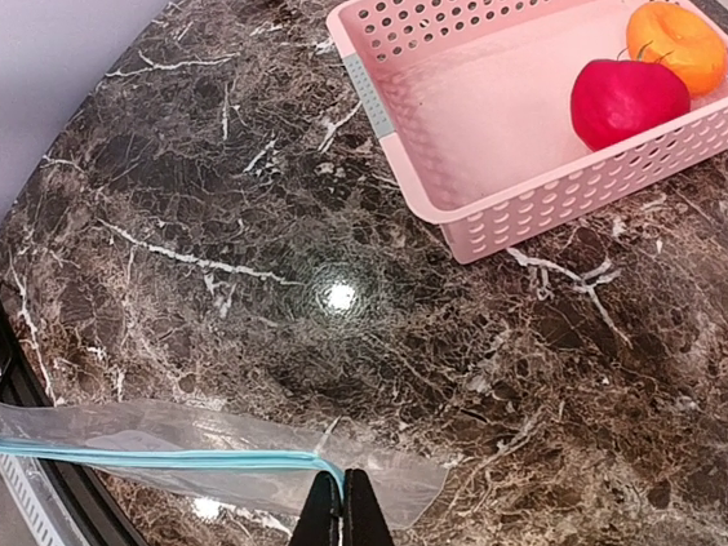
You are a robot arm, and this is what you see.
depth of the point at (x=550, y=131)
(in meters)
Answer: 0.292 m.
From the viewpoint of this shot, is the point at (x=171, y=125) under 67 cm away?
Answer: Yes.
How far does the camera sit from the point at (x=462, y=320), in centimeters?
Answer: 27.0 cm.
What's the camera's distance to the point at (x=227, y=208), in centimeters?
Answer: 36.4 cm.
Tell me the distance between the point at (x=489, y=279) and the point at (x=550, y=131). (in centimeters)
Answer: 12.2 cm.
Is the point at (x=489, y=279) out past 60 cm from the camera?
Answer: No.
